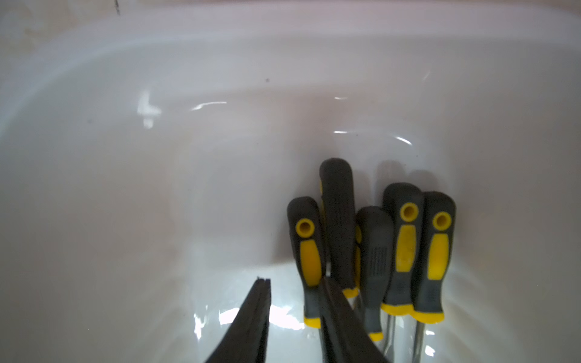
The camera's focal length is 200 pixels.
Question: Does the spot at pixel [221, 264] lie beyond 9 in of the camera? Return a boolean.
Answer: false

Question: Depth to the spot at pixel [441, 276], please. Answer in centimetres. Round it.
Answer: Approximately 10 cm.

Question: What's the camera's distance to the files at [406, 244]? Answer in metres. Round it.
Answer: The camera is 0.10 m from the files at [406, 244].

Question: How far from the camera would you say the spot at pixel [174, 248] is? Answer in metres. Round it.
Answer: Roughly 0.11 m.

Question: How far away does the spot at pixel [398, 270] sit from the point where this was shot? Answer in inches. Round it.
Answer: I'd estimate 4 in.

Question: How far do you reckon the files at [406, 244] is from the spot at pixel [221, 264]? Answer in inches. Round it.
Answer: Close to 4 in.

